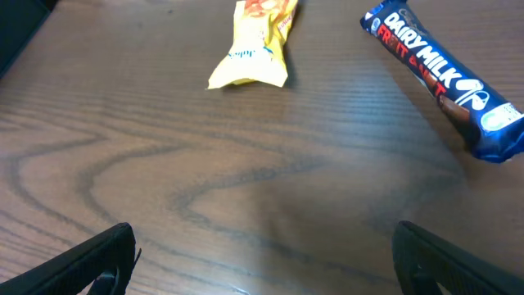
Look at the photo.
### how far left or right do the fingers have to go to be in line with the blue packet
right: 126mm

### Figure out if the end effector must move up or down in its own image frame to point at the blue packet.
up

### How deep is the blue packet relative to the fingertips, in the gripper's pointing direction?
69mm

